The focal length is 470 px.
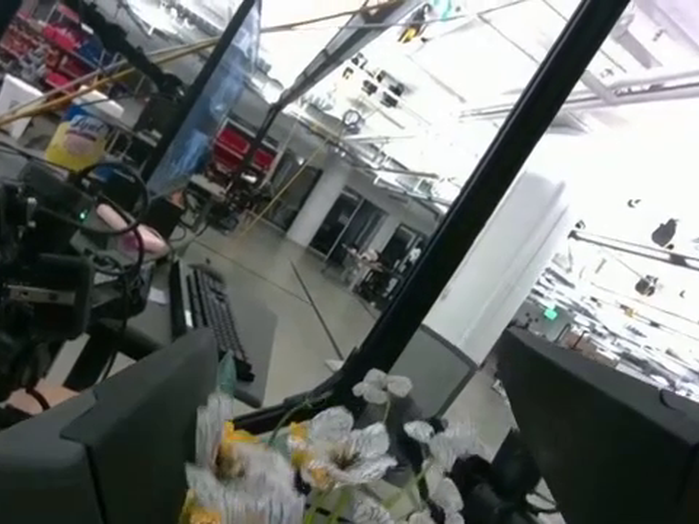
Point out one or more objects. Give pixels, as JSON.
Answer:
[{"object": "white blooms", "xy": [374, 386]}]

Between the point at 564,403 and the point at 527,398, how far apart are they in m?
0.01

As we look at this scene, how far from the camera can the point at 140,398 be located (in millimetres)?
68

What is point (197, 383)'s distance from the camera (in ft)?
0.29

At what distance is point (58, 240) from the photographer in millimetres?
386

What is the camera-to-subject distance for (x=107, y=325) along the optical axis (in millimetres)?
701

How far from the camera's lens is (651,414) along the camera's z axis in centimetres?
6.9

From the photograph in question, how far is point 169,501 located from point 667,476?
76mm

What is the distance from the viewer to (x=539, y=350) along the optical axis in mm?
94

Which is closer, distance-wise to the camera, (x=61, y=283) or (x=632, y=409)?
(x=632, y=409)

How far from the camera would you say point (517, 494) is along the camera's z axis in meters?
0.55

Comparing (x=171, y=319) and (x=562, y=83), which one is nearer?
(x=562, y=83)

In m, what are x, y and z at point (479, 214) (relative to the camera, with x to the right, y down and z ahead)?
(0.131, -0.048, 0.487)

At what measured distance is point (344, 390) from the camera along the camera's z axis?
51.4 cm

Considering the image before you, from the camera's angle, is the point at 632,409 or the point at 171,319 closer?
the point at 632,409

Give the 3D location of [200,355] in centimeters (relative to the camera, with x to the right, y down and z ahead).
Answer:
(-2.9, 1.8, 9.0)

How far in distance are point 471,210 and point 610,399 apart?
427 millimetres

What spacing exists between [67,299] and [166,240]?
701mm
